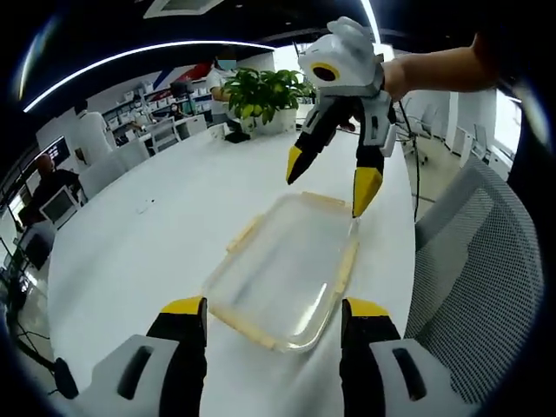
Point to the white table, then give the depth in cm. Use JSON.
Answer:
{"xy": [156, 234], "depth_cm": 31.4}

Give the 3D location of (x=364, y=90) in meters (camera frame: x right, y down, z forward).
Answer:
(0.086, -0.120, 0.132)

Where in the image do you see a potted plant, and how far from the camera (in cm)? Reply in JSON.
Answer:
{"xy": [261, 95], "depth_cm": 61.1}

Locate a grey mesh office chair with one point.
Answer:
(473, 287)

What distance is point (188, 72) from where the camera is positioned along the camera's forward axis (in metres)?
4.013

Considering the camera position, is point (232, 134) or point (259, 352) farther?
point (232, 134)

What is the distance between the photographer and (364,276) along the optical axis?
20.8cm

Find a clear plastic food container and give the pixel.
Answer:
(282,268)

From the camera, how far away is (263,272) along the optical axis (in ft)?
0.739

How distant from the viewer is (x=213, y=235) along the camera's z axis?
297mm

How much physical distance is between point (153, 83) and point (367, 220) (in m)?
6.250

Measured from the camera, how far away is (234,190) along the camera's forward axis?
0.403 m

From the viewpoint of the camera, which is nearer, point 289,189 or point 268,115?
point 289,189

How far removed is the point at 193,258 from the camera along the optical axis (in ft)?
0.859

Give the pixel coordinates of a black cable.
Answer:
(417,168)

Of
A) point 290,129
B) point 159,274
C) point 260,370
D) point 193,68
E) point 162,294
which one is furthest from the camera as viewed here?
point 193,68

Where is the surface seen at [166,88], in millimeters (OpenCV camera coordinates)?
(-3243, -3774, 3764)

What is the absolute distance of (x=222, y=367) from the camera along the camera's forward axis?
138 millimetres

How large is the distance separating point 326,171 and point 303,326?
0.361 m

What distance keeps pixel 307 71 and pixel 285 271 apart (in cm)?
23.1

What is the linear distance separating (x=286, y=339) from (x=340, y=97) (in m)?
0.271

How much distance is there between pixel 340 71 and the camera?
120 millimetres
